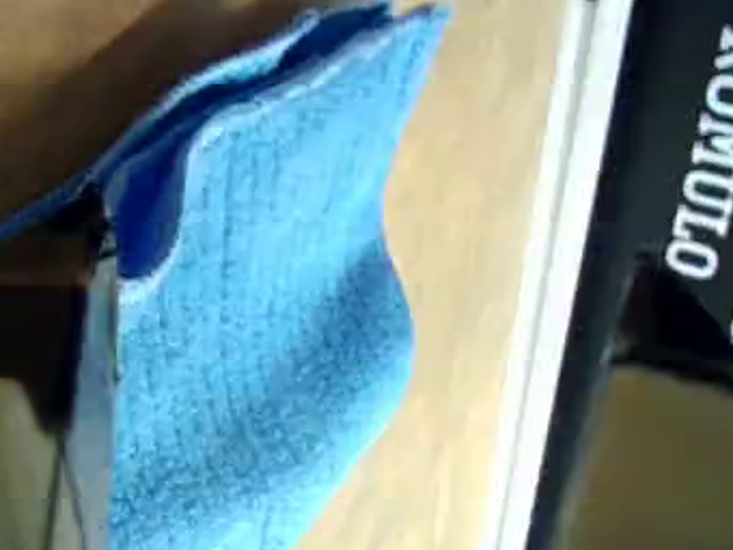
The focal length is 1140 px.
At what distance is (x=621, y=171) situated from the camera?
0.64m

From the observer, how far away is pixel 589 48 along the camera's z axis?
1.716ft

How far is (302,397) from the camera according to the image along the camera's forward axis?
0.921ft

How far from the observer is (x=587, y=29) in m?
0.52

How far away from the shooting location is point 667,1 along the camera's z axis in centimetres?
57.1

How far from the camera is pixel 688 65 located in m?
0.59
